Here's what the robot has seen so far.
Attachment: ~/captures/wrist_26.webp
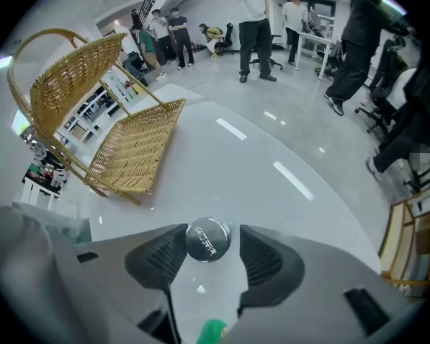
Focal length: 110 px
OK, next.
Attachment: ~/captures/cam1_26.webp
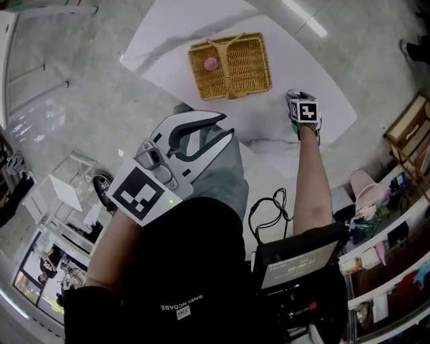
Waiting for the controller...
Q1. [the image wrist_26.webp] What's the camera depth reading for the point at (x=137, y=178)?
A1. 17.5 cm

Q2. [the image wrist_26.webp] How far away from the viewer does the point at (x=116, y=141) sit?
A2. 25.2 cm

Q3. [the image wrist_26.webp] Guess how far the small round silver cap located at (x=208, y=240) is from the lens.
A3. 7.2 cm

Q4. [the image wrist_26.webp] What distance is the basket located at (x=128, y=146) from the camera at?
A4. 23.3 cm

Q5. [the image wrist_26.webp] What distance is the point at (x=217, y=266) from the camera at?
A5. 11.9 cm

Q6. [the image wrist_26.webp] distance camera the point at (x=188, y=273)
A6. 11.9 cm

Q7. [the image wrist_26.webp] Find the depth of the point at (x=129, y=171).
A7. 19.3 cm

